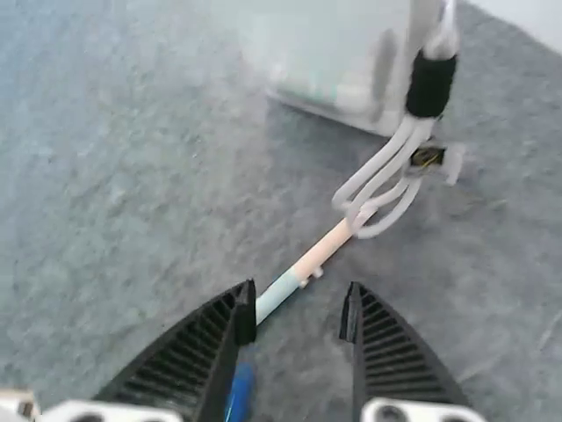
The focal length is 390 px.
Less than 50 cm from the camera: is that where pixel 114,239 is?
yes
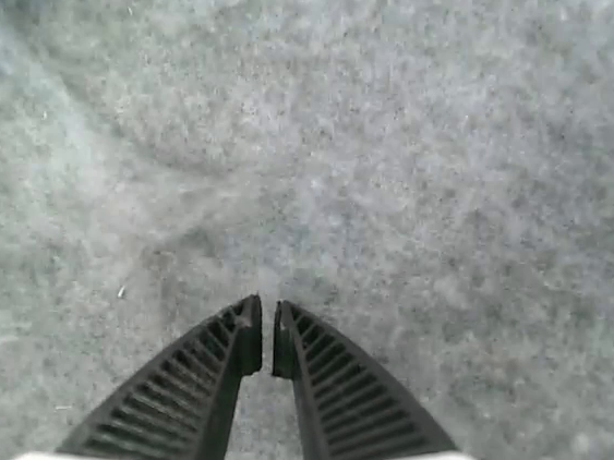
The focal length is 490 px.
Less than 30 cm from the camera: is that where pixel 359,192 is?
yes
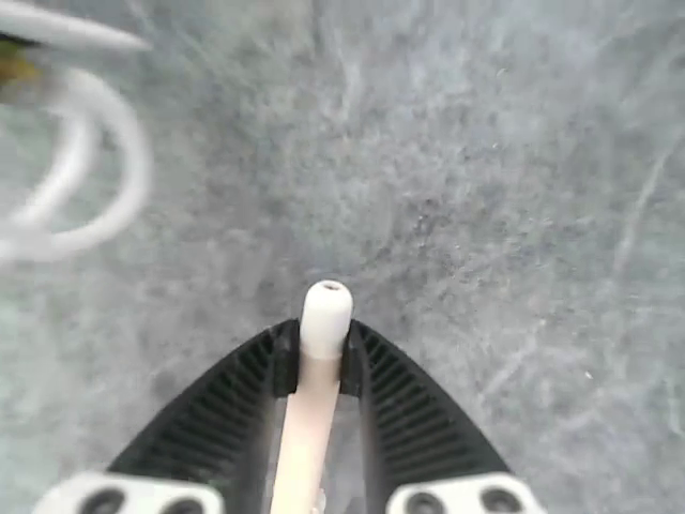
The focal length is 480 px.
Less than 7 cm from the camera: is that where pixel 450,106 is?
no
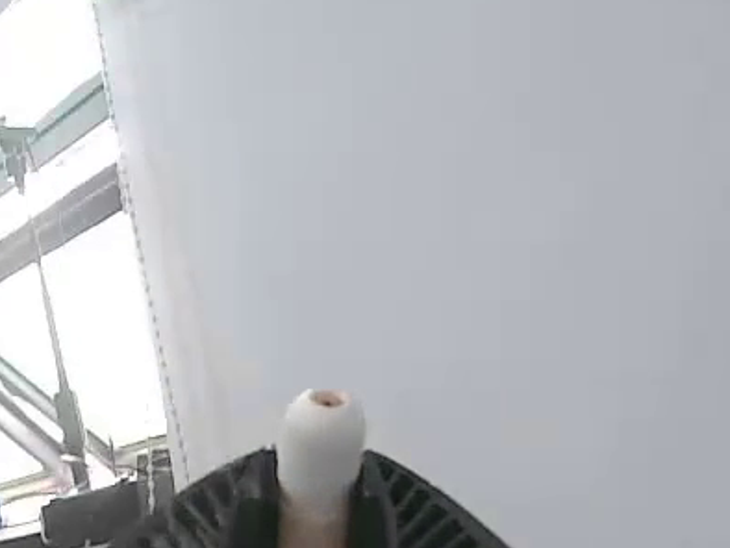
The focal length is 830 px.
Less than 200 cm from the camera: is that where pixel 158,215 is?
yes
